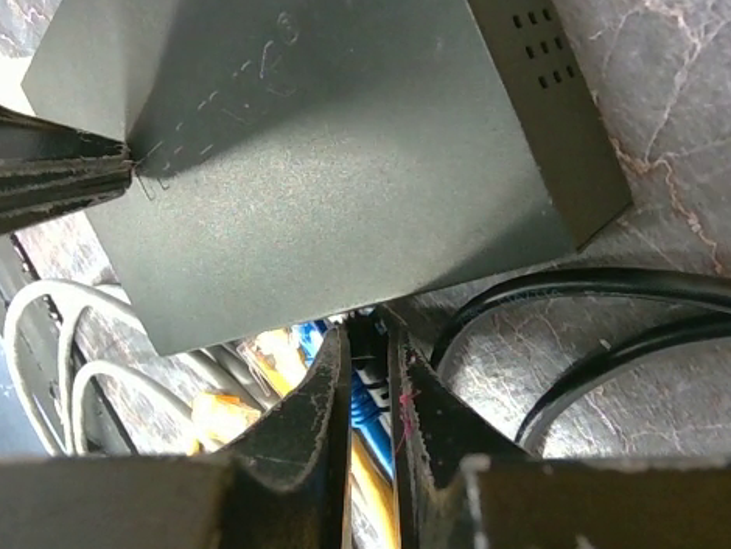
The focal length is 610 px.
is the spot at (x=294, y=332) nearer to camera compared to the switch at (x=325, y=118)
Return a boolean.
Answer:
False
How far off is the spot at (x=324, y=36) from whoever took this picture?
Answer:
10.4 cm
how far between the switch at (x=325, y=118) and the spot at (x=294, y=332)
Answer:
6.8 cm
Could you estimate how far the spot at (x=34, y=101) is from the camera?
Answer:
19.1 cm
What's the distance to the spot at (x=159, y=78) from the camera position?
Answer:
14.2 cm
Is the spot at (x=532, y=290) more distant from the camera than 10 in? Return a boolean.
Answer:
False
